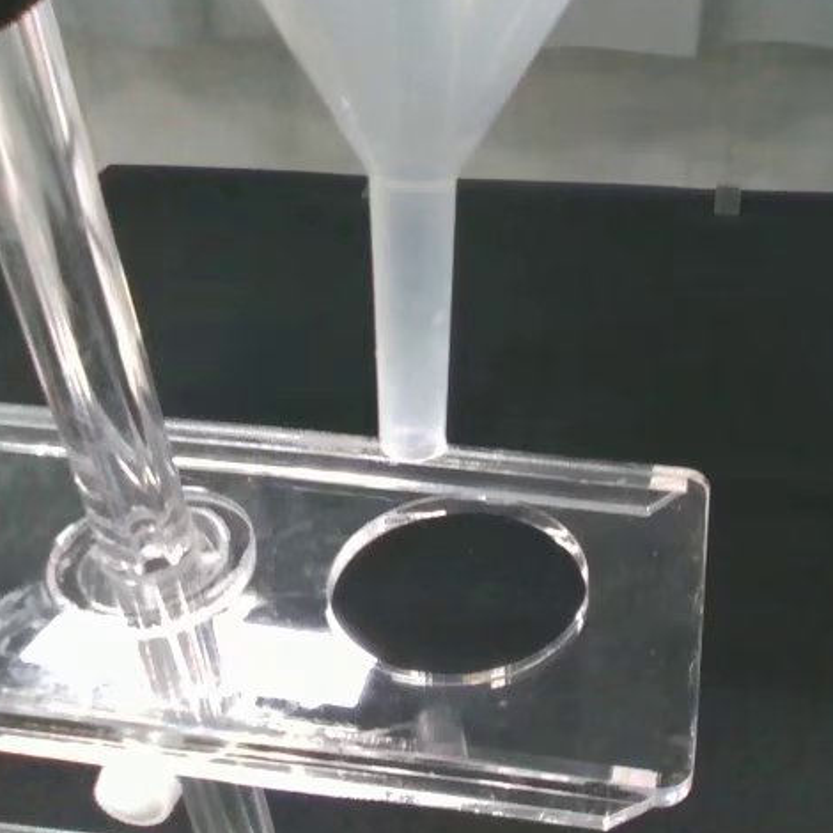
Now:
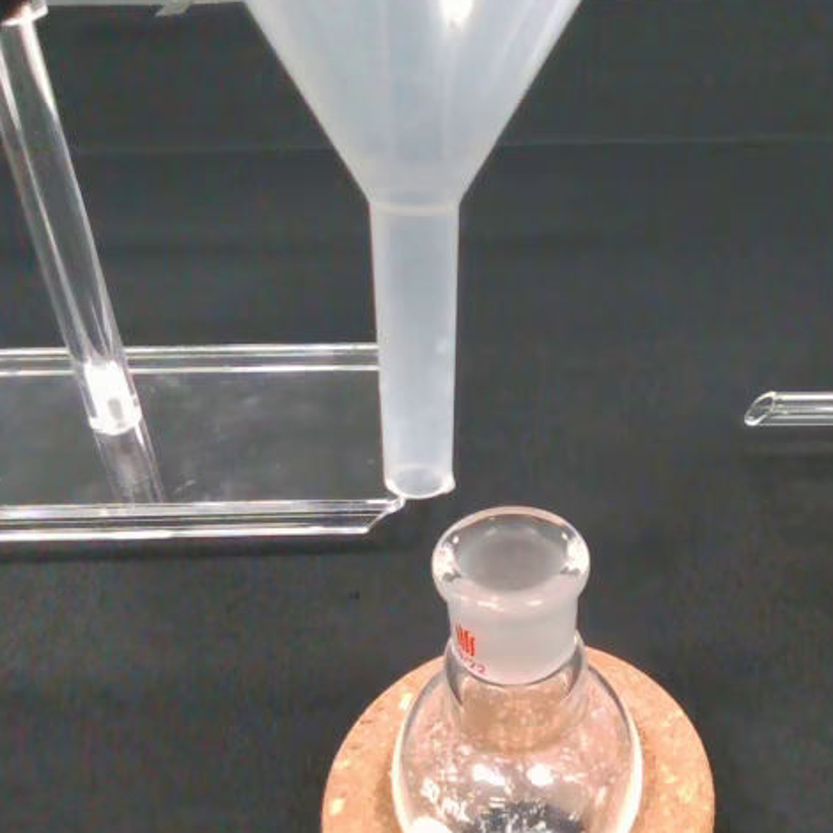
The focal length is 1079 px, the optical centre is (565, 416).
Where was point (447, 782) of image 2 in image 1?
out of view
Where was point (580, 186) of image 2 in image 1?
out of view
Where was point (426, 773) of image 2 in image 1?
out of view
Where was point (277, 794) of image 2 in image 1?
out of view
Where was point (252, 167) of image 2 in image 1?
hidden
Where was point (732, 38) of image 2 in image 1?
out of view
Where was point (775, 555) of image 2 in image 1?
out of view
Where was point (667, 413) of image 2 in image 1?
out of view
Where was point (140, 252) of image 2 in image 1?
hidden
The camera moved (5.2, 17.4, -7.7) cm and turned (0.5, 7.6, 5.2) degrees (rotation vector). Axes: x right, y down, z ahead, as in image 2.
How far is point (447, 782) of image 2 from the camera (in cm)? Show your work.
Same point in image 1: out of view, so can't triangulate
Estimated depth ≈ 19.9 cm
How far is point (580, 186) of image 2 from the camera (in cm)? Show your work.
Same point in image 1: out of view, so can't triangulate
Estimated depth ≈ 53.8 cm
